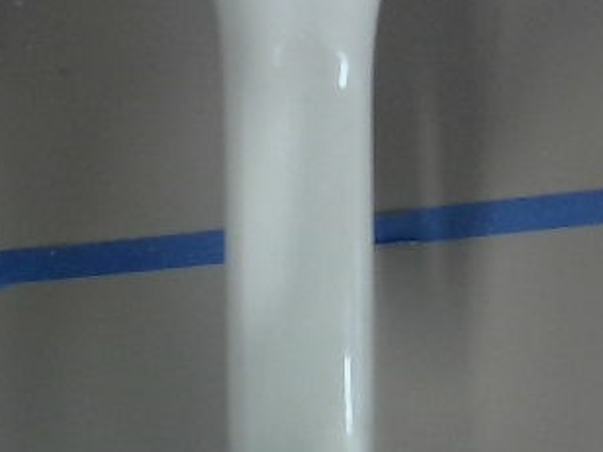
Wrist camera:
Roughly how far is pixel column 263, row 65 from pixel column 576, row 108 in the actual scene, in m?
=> ~0.112m
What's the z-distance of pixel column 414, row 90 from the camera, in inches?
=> ~8.7in
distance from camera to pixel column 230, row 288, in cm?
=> ~14.6cm
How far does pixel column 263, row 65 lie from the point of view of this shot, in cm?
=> ~14.1cm
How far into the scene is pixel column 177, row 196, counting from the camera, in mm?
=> ~228mm
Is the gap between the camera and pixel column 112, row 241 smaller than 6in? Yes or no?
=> no
